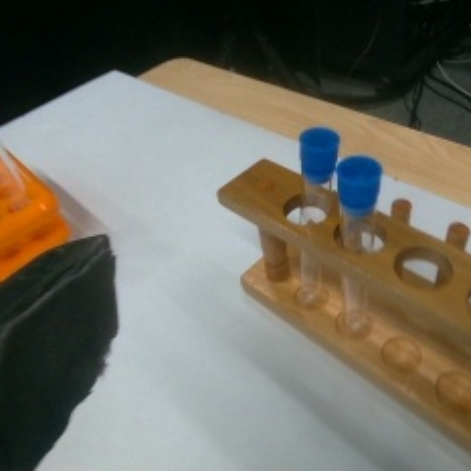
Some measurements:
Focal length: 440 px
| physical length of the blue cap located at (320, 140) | 2 cm |
